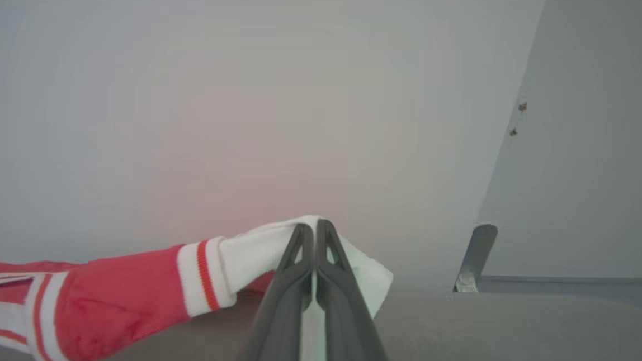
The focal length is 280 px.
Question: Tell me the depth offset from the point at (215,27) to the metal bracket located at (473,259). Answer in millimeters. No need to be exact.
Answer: ~156 millimeters.

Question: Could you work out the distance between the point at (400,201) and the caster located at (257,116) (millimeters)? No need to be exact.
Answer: This image doesn't seem to have a caster in it.

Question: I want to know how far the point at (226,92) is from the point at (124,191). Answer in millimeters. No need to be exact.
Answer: ~260 millimeters.

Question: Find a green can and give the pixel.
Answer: The camera can't see the green can from here.

